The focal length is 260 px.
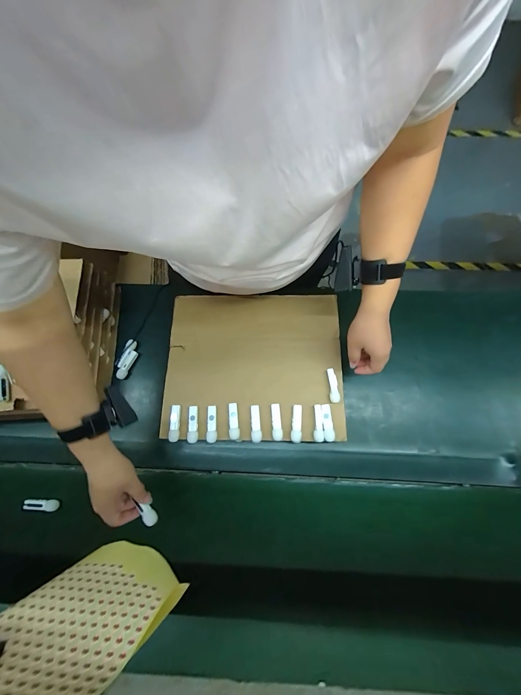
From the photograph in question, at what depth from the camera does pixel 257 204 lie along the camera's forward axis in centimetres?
23.9

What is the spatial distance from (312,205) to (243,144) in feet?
0.282

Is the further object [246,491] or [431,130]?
[246,491]

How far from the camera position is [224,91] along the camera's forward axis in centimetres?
16.4

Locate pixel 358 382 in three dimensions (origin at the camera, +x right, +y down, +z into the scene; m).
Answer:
(0.212, 0.076, 0.569)

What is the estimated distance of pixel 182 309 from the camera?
0.569 m

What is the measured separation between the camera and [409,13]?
147mm

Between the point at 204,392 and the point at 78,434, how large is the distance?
210mm

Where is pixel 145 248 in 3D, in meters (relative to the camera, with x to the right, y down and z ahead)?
(-0.123, -0.105, 0.280)

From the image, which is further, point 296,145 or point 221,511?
point 221,511

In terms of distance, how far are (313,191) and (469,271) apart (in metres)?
1.595

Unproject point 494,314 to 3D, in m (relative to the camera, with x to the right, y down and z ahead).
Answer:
(0.534, -0.075, 0.599)

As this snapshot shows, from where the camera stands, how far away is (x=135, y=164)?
0.636ft

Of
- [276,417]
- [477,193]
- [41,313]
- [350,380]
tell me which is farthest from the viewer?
[477,193]

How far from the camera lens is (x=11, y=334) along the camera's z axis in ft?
0.975

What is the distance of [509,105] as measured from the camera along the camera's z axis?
150.8 centimetres

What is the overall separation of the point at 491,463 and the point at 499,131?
2032mm

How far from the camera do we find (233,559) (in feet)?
1.550

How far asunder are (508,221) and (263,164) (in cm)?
198.2

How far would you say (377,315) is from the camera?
41.6 centimetres

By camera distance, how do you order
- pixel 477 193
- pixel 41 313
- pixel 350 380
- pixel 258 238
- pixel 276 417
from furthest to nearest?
pixel 477 193 > pixel 350 380 > pixel 276 417 > pixel 41 313 > pixel 258 238

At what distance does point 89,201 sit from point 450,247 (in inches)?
72.82

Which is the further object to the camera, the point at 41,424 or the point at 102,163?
the point at 41,424
